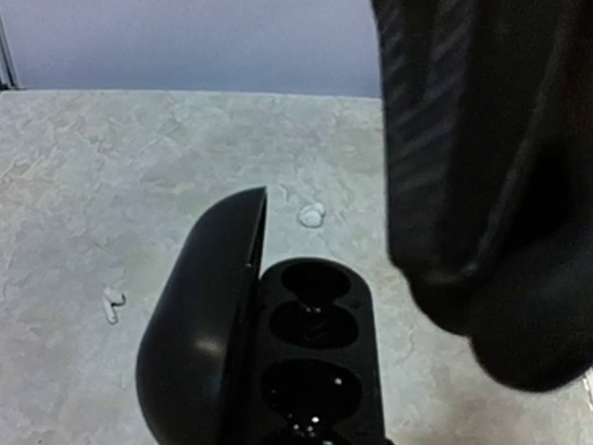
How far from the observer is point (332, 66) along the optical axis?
71.9 centimetres

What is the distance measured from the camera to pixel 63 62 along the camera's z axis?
74.1cm

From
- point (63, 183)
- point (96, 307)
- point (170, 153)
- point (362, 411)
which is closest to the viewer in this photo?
point (362, 411)

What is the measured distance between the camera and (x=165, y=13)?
682mm

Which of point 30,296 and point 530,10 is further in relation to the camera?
point 30,296

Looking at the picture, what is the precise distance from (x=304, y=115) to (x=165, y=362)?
0.591 m

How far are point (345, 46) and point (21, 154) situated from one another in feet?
1.454

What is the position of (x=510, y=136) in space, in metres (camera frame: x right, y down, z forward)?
(0.016, -0.006, 0.038)

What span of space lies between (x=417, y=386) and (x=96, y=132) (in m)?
0.469

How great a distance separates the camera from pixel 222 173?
1.830 feet

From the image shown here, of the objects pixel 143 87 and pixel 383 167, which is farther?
pixel 143 87

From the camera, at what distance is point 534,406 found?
35.7 centimetres

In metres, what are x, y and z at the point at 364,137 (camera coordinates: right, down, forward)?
(0.078, -0.097, 0.608)

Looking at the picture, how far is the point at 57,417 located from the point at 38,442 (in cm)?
2.5

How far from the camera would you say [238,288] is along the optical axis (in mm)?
80

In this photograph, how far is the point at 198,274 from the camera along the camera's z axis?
81 mm

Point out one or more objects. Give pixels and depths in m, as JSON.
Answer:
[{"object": "open black charging case", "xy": [302, 431], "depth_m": 0.074}]

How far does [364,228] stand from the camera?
497 mm
